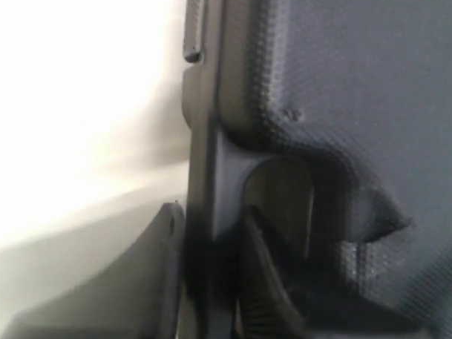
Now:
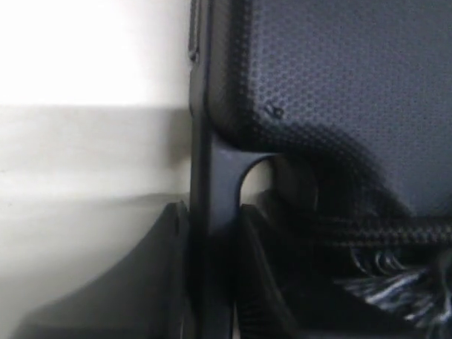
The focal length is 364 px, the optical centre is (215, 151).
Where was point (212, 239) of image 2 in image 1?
on the gripper
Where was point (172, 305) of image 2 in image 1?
on the gripper
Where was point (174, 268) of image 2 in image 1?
on the gripper
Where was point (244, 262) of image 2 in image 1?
on the gripper
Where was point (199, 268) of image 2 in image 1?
on the gripper
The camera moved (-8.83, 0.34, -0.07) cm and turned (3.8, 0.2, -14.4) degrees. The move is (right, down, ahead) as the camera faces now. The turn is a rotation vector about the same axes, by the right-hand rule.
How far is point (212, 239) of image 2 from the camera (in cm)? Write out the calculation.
In image 1: it moves with the camera, so can't triangulate
Depth by eye ≈ 10.0 cm
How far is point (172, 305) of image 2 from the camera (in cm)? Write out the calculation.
In image 1: it moves with the camera, so can't triangulate
Depth by eye ≈ 6.1 cm
